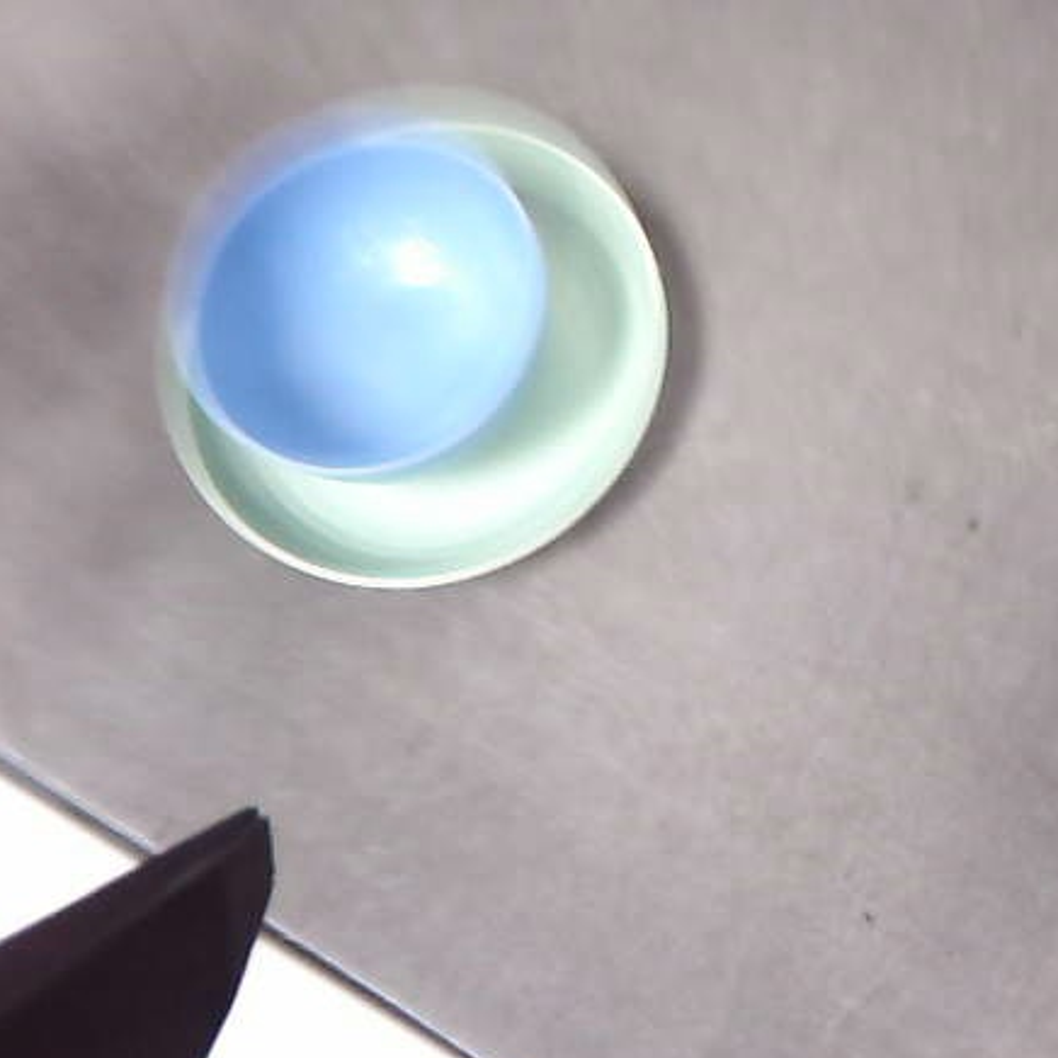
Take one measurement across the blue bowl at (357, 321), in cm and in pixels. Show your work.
True size ~ 13.5 cm
Edges: (238, 434), (497, 174)
Size in the image = sqrt((497 - 238)**2 + (434 - 174)**2) = 367 px
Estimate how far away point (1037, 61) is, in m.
0.464
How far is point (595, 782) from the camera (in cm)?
40.7
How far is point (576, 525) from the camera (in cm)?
43.5
